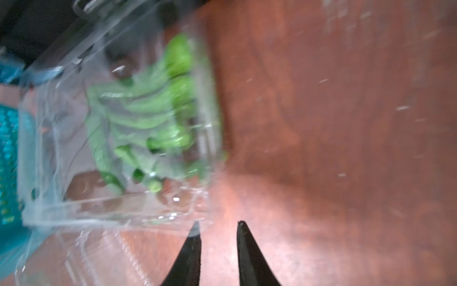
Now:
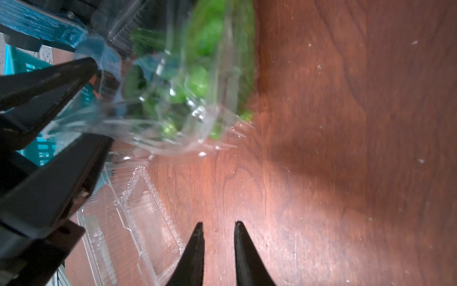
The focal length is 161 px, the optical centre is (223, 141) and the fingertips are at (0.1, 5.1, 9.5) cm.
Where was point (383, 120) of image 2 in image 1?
[311, 142]
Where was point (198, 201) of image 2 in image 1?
[163, 234]
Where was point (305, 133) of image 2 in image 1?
[254, 156]
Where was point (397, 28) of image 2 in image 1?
[310, 69]
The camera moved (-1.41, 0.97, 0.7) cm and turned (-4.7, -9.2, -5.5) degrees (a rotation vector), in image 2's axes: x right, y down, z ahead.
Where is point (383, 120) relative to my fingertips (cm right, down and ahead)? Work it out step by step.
Same point in image 1: (311, 142)
Lens distortion: small
Corrected for the turn = (311, 142) rotated by (4.7, 9.2, 5.5) degrees = (348, 139)
Disparity in x = 348 − 383 = -35 px
Pixels from centre = 348 − 223 = 125 px
Depth = (focal length × move right − pixels from centre × move ahead) ÷ disparity = (161 × (-1.41) − 125 × 0.7) ÷ (-35) = (-227.01 − 87.5) ÷ (-35) = -314.51 ÷ (-35) = 9.0 cm
Right of the camera = (x − centre x) × depth ÷ focal length = (383 − 223) × 9.0 ÷ 161 = 8.9 cm
Down from the camera = (y − centre y) × depth ÷ focal length = (120 − 141) × 9.0 ÷ 161 = -1.2 cm
Offset = (right, down, depth) − fingertips = (8.9, -1.2, 9.0) − (0.1, 5.1, 9.5) = (8.8, -6.3, -0.5) cm
Would the fingertips close on that exact spot? no
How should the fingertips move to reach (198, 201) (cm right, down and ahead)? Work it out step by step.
Same point in image 1: (163, 234)
Lens distortion: small
Corrected for the turn = (163, 234) rotated by (4.7, 9.2, 5.5) degrees = (186, 209)
Disparity in x = 186 − 198 = -12 px
Pixels from centre = 186 − 223 = -37 px
Depth = (focal length × move right − pixels from centre × move ahead) ÷ disparity = (161 × (-1.41) − (-37) × 0.7) ÷ (-12) = (-227.01 − (-25.9)) ÷ (-12) = -201.11 ÷ (-12) = 16.8 cm
Right of the camera ≈ -2.6 cm
Down from the camera ≈ 5.8 cm
Offset = (right, down, depth) − fingertips = (-2.6, 5.8, 16.8) − (0.1, 5.1, 9.5) = (-2.7, 0.7, 7.3) cm
Would the fingertips close on that exact spot? no
